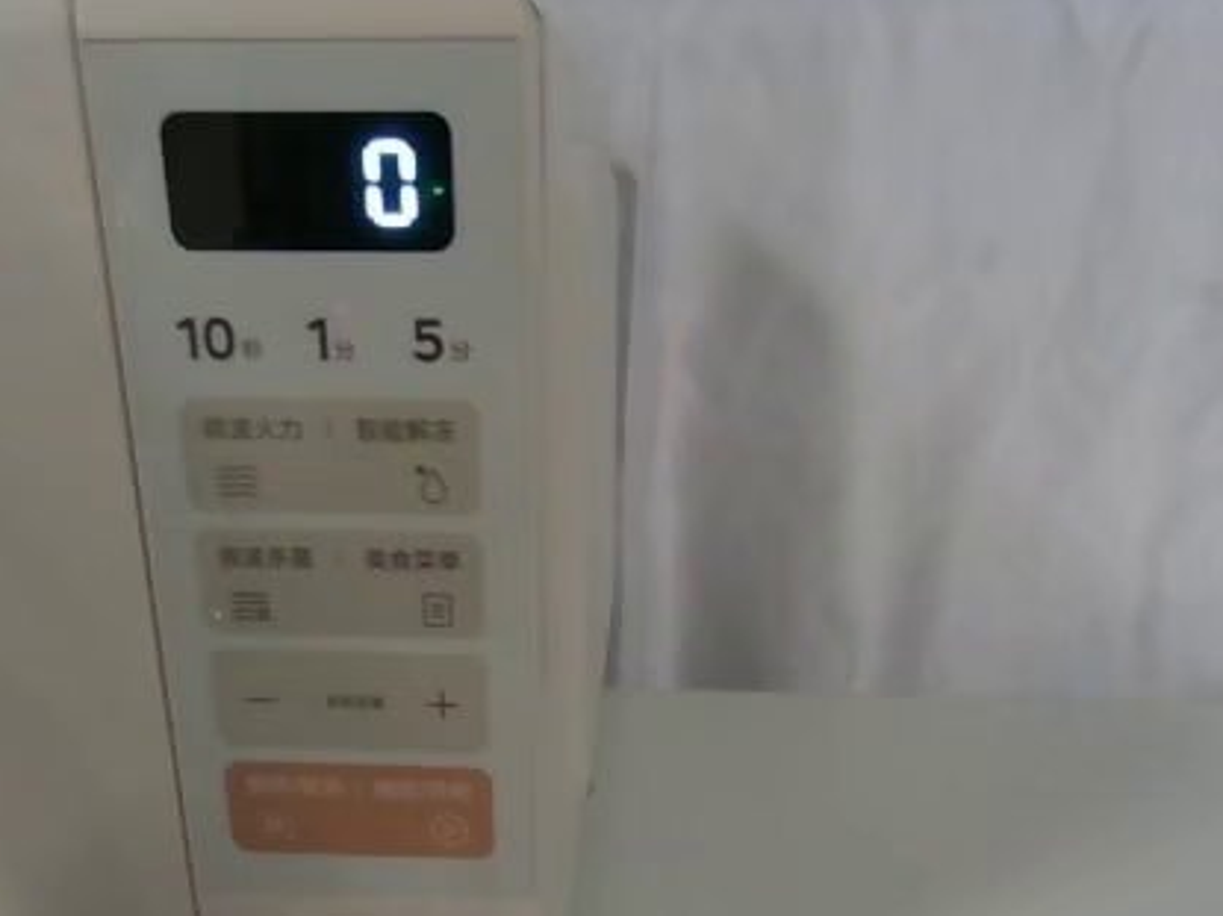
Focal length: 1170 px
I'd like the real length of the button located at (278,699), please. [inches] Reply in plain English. The estimated length of the button located at (278,699) is 2.3 in.
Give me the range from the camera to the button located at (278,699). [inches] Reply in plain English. The range from the camera to the button located at (278,699) is 9.7 in.
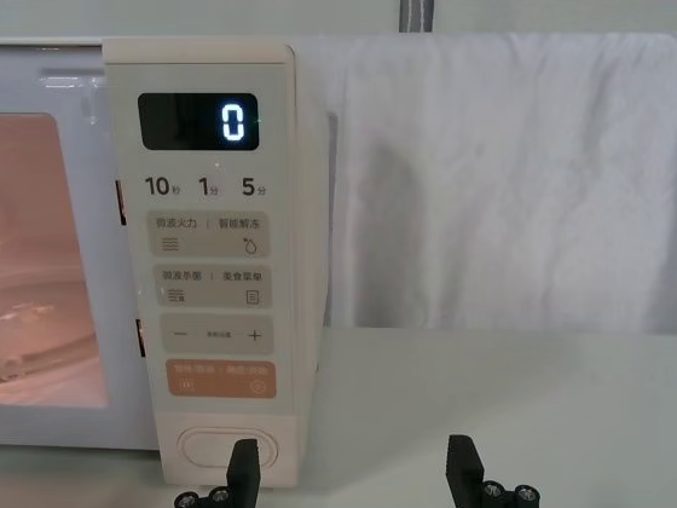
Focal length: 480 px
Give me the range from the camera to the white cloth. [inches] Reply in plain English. The range from the camera to the white cloth is 21.3 in.
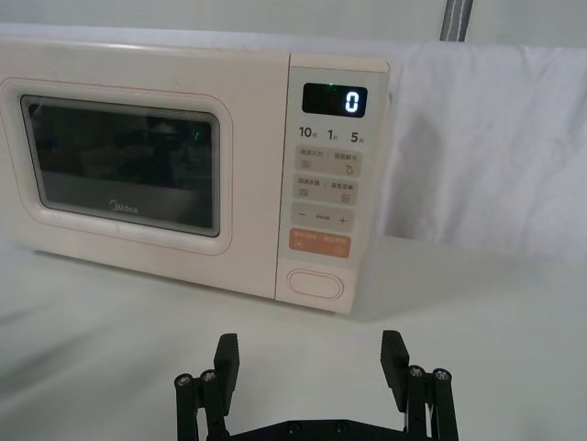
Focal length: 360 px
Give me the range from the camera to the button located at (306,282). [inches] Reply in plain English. The range from the camera to the button located at (306,282) is 14.5 in.
